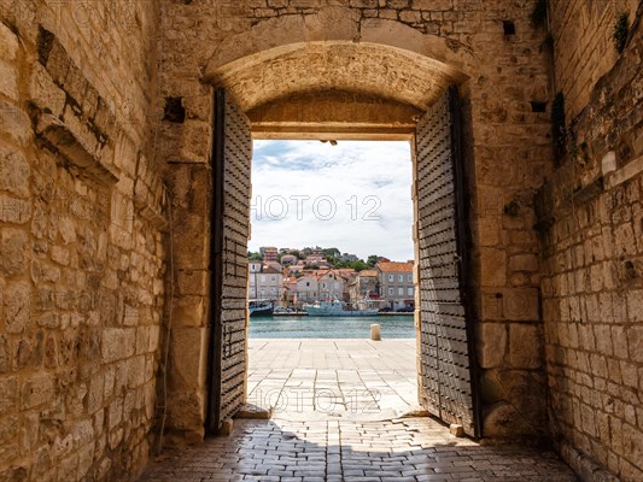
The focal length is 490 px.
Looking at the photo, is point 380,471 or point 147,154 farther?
point 147,154

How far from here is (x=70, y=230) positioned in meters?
2.58

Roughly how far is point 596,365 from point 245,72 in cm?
419

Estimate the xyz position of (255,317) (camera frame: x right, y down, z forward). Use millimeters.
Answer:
(-8352, 9677, 62550)

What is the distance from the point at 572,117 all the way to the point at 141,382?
4.35 metres

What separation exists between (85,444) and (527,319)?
12.2ft

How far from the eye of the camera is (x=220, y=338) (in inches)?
186

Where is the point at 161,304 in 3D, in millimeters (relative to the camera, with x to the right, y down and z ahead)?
(-1444, 571, 4488)

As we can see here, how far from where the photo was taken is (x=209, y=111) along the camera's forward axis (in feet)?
16.2

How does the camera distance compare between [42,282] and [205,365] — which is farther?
[205,365]

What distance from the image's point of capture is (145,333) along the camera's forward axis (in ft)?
13.0

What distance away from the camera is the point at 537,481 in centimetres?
348

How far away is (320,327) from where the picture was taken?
4883 centimetres

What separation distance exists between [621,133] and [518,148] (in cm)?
196

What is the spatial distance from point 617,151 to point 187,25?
163 inches

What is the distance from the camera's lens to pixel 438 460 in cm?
393

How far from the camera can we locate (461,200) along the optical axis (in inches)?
186

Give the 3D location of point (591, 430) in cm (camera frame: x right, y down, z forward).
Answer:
(192, 135, 346)

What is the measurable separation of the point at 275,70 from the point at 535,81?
106 inches

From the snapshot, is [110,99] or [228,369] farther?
[228,369]

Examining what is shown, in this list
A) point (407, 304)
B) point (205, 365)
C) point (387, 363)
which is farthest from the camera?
point (407, 304)

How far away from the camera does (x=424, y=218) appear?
18.5ft

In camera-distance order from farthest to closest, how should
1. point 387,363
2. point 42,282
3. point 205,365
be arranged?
point 387,363
point 205,365
point 42,282
